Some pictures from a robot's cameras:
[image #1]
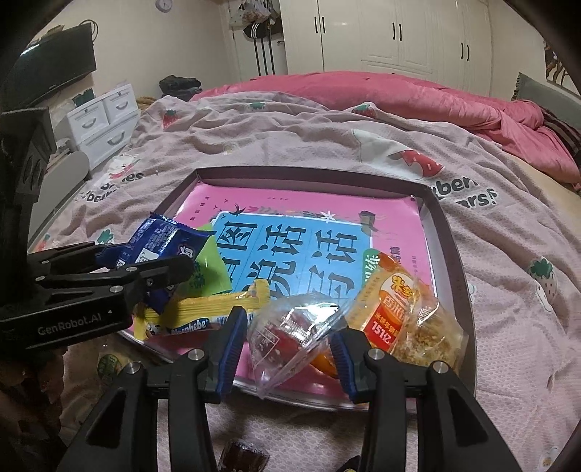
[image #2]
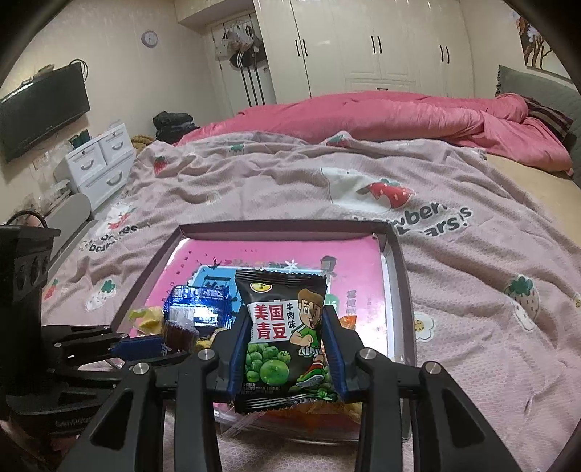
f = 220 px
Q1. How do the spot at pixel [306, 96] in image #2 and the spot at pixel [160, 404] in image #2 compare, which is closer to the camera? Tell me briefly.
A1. Going with the spot at pixel [160, 404] in image #2.

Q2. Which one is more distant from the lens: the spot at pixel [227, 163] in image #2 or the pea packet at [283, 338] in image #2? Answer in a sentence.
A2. I think the spot at pixel [227, 163] in image #2.

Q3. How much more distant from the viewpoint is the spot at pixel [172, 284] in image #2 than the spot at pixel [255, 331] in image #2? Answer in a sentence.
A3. Depth difference is 6.6 inches.

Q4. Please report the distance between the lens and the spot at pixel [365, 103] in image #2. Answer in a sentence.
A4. It's 22.8 inches away.

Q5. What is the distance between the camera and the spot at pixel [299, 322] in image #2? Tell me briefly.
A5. Maybe 4.1 inches.

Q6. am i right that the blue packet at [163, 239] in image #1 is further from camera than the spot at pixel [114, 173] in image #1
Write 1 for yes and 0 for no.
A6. 0

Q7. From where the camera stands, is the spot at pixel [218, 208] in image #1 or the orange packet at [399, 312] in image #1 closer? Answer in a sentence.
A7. The orange packet at [399, 312] in image #1 is closest.

